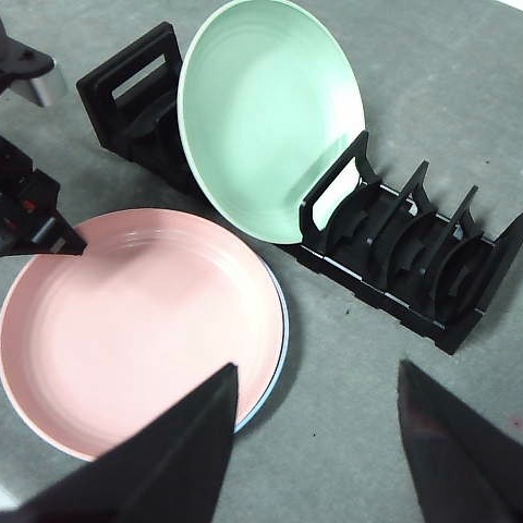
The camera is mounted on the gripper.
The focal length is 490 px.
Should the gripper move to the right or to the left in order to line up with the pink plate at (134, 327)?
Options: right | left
left
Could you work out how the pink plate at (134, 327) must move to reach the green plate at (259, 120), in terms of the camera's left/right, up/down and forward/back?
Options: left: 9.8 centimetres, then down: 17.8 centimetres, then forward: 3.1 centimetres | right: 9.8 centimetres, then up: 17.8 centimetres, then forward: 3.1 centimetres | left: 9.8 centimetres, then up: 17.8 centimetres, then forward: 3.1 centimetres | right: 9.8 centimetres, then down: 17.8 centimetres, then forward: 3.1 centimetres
right: 9.8 centimetres, then up: 17.8 centimetres, then forward: 3.1 centimetres
